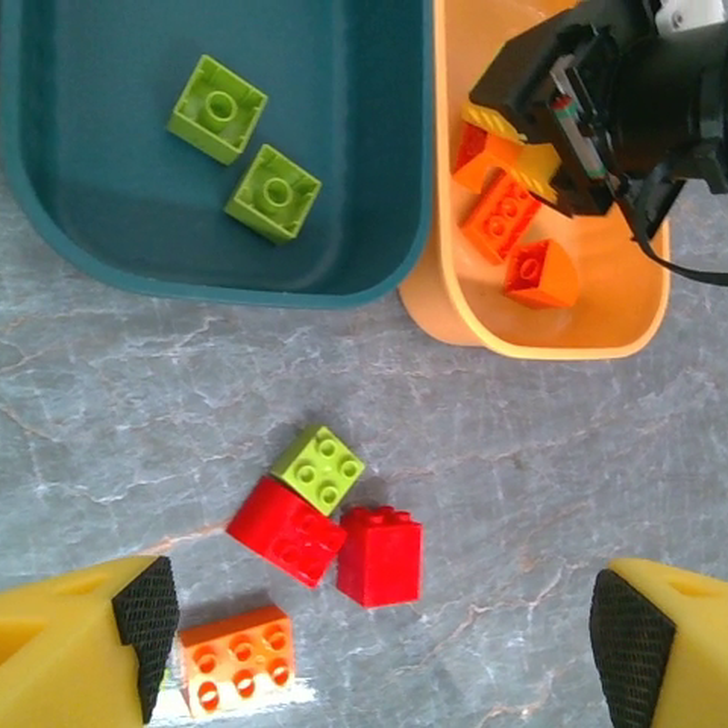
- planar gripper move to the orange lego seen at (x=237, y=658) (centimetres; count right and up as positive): -6.4, -15.7
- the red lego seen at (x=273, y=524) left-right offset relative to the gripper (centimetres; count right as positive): -5.1
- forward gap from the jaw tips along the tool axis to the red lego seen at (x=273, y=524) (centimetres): 14.7
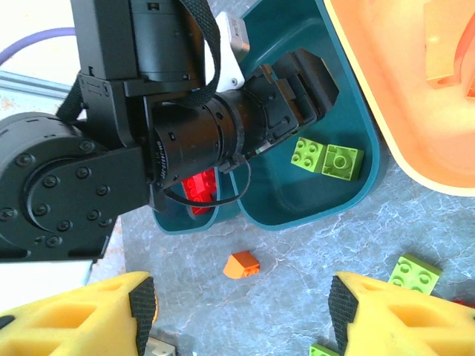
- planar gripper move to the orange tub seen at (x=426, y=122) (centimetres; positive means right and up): 16.6, 0.3
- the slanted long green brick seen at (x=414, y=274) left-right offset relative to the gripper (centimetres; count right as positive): 15.1
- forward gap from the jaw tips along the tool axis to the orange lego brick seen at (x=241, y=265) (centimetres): 21.8
